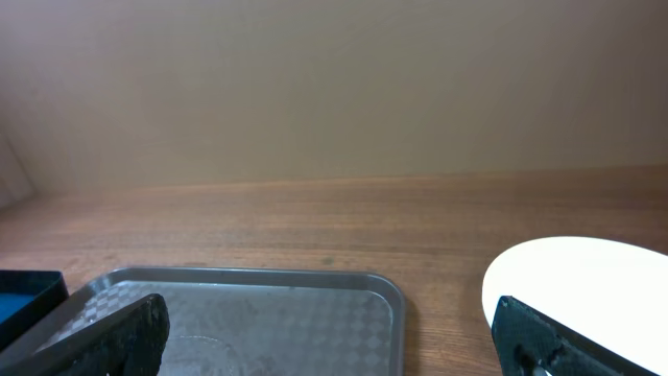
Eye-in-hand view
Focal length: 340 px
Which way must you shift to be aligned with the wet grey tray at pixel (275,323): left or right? left
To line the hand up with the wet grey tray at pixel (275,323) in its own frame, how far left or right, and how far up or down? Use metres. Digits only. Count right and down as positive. (-0.058, 0.198)
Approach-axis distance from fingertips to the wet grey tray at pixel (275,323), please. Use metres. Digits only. 0.184
